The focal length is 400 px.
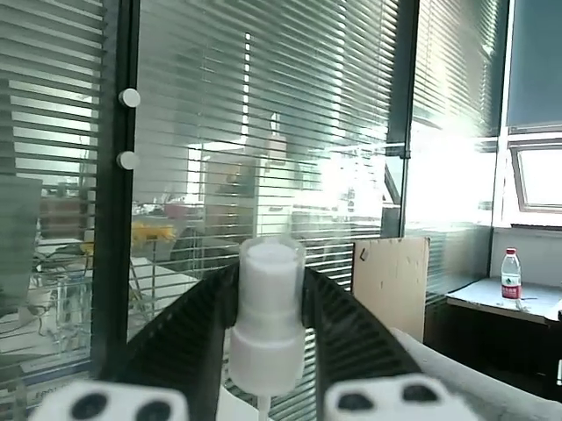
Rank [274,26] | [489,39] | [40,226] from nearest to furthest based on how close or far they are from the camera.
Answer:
[40,226] < [274,26] < [489,39]

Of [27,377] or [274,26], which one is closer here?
[27,377]

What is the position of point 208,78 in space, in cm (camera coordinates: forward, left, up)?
(75.9, 12.8, 24.3)

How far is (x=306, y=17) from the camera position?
36.91 inches

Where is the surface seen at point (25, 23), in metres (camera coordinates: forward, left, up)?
(0.540, 0.339, 0.249)

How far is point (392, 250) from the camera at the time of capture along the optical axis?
1108 mm

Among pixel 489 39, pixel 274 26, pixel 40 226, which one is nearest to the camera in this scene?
pixel 40 226

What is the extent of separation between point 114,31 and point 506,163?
72.93 inches

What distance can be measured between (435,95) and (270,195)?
82.9 centimetres

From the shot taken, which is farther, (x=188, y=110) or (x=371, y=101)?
(x=371, y=101)

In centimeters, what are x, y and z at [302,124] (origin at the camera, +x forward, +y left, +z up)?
(94.7, -6.4, 19.6)

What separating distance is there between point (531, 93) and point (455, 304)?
1.054 m

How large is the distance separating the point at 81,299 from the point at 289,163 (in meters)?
0.510

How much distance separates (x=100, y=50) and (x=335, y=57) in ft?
1.962

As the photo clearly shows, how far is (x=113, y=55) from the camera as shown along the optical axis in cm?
62.8

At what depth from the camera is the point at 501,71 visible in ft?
5.816

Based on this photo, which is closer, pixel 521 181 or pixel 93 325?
pixel 93 325

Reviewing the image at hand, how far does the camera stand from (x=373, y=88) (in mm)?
1130

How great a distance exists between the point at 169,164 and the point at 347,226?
0.551m

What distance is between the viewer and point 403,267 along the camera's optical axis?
3.742 feet

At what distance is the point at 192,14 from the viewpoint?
0.717 m

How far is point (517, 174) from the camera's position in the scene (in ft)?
6.191

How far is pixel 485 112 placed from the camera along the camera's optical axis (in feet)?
5.485
